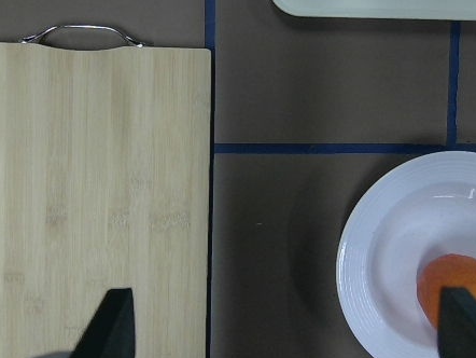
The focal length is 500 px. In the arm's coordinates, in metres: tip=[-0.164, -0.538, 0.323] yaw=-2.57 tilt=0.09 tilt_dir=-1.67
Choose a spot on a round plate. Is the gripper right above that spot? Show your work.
Round plate: pixel (463, 203)
Spot straight below the gripper: (238, 167)
Error right in the image: about 0.220 m
Error up in the image: about -0.037 m
Image right, in the arm's axes = (cos(yaw), sin(yaw)) = (cos(-2.57), sin(-2.57)) = (-0.841, -0.541)
Image up, in the arm's axes = (-sin(yaw), cos(yaw)) = (0.541, -0.841)
Move = error right * image right + error up * image up = 0.220 * (-0.841, -0.541) + (-0.037) * (0.541, -0.841) = (-0.205, -0.088) m
New position = tip + move = (-0.164, -0.538) + (-0.205, -0.088) = (-0.369, -0.626) m
Distance to move = sqrt((-0.205)^2 + (-0.088)^2) = 0.223 m
Lined up (within 0.02 m)? 0.223 >= 0.02, so no
